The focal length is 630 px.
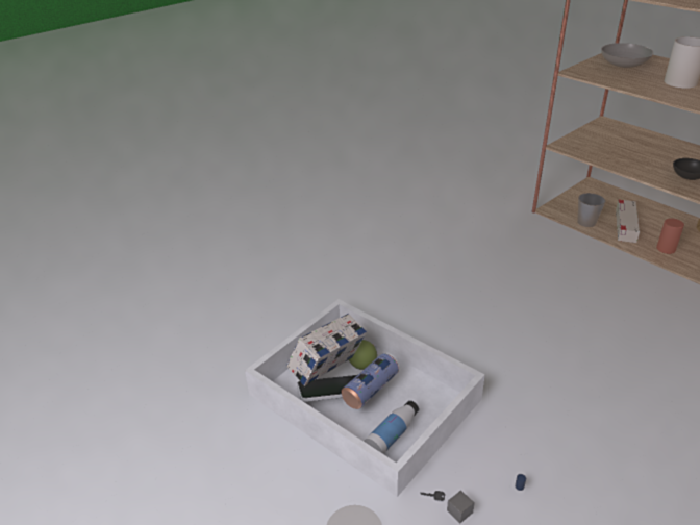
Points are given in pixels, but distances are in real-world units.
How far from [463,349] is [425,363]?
0.415 feet

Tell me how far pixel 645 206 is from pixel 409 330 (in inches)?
36.78

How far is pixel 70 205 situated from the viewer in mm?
2058

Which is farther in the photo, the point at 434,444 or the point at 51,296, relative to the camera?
the point at 51,296

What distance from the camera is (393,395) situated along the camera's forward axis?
4.419 ft

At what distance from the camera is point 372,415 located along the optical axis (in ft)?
4.282

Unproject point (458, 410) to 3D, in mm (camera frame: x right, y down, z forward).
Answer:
(216, 295, 1244)

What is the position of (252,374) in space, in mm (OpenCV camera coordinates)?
(-203, 234, 1312)

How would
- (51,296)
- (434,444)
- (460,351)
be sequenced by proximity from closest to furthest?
1. (434,444)
2. (460,351)
3. (51,296)

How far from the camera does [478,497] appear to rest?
114.5cm

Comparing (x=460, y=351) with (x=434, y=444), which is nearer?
(x=434, y=444)

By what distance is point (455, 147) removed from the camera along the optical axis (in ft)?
7.611

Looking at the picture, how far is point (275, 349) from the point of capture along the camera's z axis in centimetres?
137.0

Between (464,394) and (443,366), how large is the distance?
10.7 centimetres

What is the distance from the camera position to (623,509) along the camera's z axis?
1115mm

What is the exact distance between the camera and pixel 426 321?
1541 millimetres

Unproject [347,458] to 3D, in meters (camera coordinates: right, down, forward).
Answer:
(-0.005, 0.378, 1.208)

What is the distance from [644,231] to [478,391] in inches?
34.01

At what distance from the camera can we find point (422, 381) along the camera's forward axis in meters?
1.376

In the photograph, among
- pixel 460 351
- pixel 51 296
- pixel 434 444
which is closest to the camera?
pixel 434 444

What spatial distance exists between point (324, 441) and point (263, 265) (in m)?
0.652
